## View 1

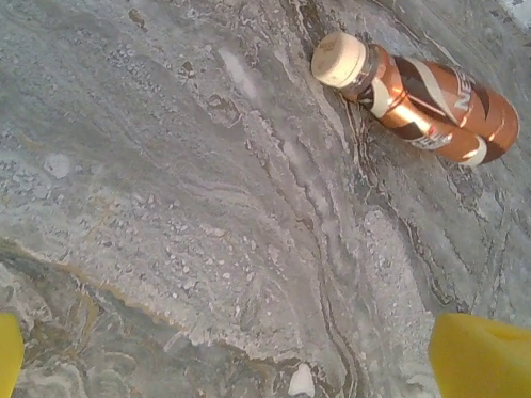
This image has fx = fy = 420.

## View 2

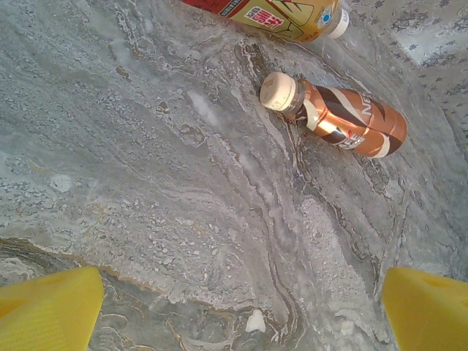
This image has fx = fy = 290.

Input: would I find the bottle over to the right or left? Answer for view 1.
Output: Right.
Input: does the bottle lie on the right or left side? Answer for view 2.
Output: Right.
